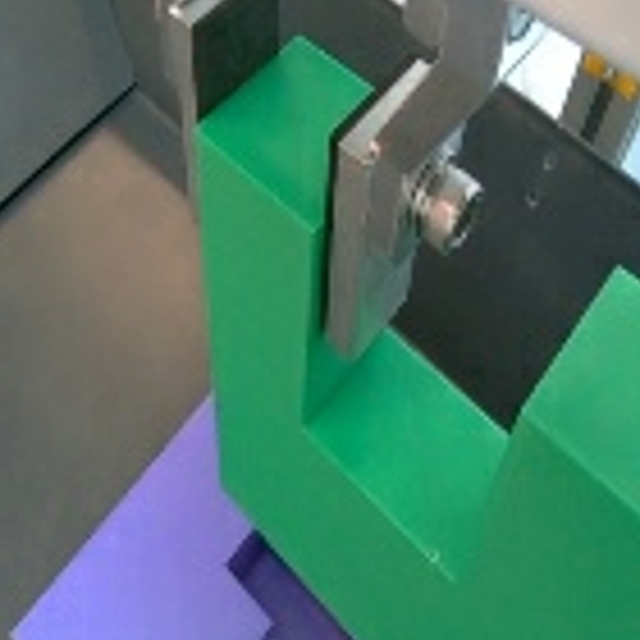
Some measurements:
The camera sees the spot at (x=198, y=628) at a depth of 36 cm.
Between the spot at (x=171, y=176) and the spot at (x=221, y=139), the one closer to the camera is the spot at (x=221, y=139).
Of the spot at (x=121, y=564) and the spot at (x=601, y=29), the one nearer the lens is the spot at (x=601, y=29).
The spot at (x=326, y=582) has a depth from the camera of 19 cm.
